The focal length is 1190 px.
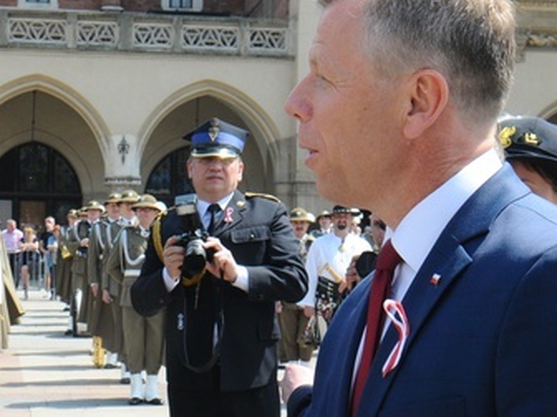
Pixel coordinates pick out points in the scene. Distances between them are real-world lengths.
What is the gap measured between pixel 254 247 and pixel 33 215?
27.3 metres

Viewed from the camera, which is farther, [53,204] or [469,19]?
[53,204]

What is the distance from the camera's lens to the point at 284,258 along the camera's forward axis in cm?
569

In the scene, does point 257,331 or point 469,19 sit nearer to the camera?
point 469,19

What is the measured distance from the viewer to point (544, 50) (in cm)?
2867

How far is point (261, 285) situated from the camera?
5469 mm

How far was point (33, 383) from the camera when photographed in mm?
12953

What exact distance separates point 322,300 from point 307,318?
25 centimetres

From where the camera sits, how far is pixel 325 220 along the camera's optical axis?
18.6 metres

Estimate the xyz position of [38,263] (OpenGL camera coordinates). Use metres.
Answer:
(-6.68, -1.53, -32.94)

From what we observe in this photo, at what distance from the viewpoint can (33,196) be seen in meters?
31.9

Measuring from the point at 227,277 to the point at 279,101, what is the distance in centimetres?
2224

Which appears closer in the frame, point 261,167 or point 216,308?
point 216,308

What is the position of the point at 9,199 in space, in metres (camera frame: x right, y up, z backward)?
(-7.28, 0.27, -31.90)

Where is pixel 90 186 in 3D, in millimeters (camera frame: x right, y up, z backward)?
(-5000, 608, -31601)

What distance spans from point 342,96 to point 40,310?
23530 millimetres

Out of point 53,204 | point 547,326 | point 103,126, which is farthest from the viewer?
point 53,204

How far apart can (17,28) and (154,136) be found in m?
6.16

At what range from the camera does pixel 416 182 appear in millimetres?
1984

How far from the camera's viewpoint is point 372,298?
82.6 inches

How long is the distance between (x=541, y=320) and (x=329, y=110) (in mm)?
521

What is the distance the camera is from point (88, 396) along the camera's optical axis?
1215 centimetres

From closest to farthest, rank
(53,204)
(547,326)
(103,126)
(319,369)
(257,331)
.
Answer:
(547,326)
(319,369)
(257,331)
(103,126)
(53,204)
